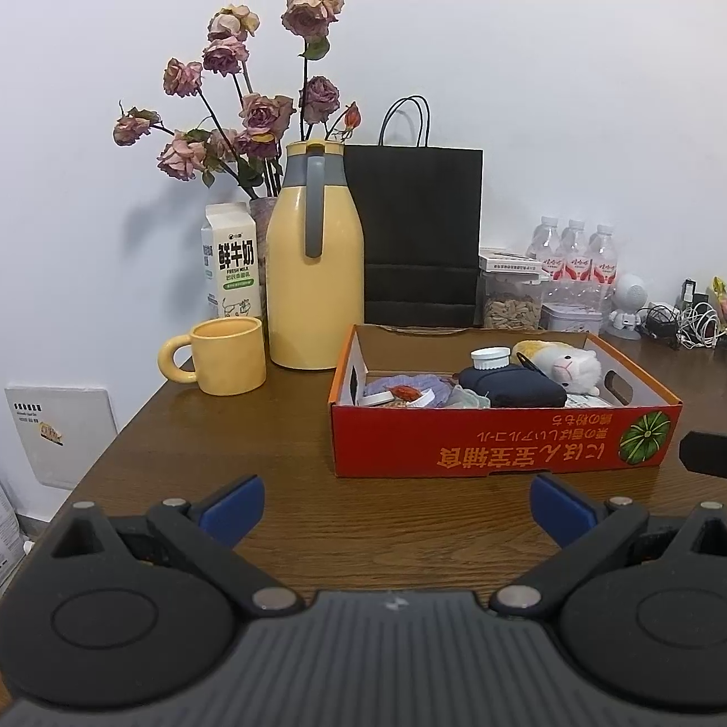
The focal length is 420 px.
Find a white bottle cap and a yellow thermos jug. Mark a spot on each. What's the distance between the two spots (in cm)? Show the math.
White bottle cap: at (495, 357), depth ~ 41.7 cm
Yellow thermos jug: at (315, 233), depth ~ 47.5 cm
Offset in the image plane ~ 24.9 cm
Depth offset = 47.5 - 41.7 = 5.8 cm
Total distance = sqrt(offset in the image plane**2 + depth offset**2) = sqrt(24.9**2 + 5.8**2) = 25.6 cm
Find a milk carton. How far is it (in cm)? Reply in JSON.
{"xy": [227, 233], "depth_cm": 56.8}
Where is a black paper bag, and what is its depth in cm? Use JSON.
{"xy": [417, 198], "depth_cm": 63.2}
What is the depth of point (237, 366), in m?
0.483
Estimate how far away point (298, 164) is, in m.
0.485
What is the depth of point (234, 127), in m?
0.647
